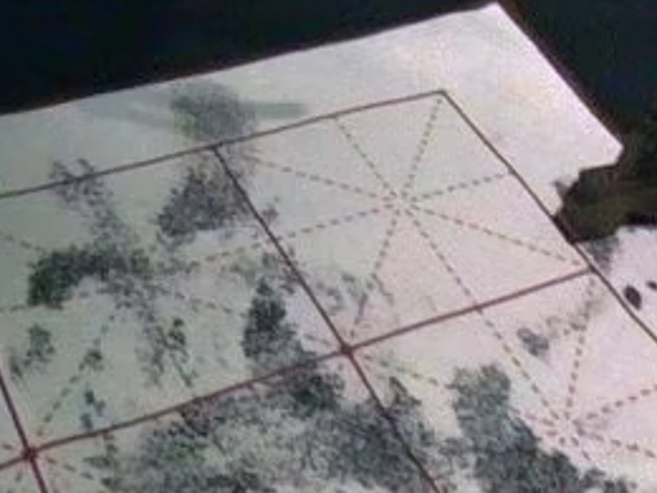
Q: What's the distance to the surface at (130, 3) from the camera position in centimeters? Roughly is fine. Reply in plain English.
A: 41 cm from the camera.
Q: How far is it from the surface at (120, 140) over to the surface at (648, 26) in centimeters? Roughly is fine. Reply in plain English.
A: Roughly 24 cm.
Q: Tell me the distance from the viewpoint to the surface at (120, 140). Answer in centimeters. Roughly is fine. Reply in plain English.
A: 35 cm or so.
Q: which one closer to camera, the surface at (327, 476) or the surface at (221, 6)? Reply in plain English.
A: I'd say the surface at (327, 476).
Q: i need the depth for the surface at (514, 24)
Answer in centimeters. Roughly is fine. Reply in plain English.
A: It's about 43 cm away.
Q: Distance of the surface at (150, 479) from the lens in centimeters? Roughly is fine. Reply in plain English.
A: Roughly 26 cm from the viewpoint.
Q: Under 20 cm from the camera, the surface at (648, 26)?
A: No.
